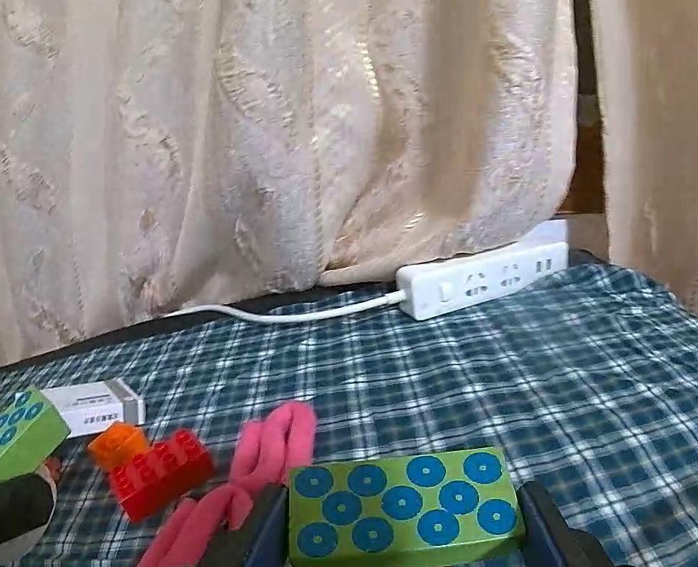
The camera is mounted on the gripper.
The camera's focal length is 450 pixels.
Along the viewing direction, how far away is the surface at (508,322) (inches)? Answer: 14.5
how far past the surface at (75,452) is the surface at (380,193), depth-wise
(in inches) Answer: 7.7
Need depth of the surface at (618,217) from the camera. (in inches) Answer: 18.6
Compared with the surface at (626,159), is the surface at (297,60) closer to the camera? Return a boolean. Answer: True
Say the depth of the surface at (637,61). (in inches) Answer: 16.4
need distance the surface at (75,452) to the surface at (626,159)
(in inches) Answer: 24.8
